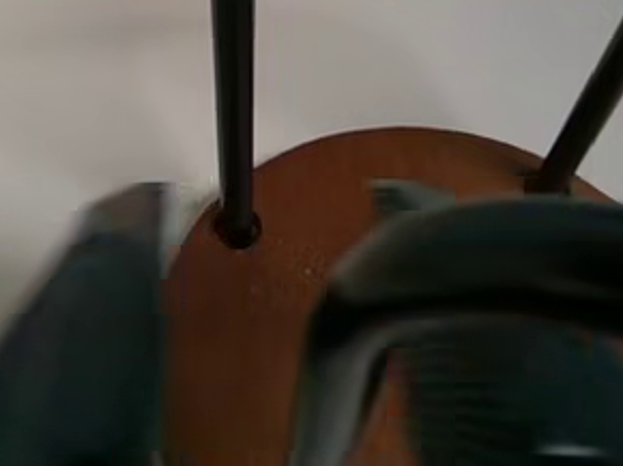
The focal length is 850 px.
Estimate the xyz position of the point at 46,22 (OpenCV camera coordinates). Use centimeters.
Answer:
(-7.1, -5.7, 21.7)

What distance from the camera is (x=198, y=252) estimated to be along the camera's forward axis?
176mm

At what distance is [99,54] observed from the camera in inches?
8.39

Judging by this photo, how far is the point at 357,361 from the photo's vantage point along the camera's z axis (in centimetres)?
7.0

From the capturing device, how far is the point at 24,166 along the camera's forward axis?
0.639 ft

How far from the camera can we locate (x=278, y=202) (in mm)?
183

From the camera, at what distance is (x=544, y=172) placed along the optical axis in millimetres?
182

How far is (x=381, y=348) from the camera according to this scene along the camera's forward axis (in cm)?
6.9

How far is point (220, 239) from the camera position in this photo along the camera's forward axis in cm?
17.8

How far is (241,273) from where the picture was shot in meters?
0.175
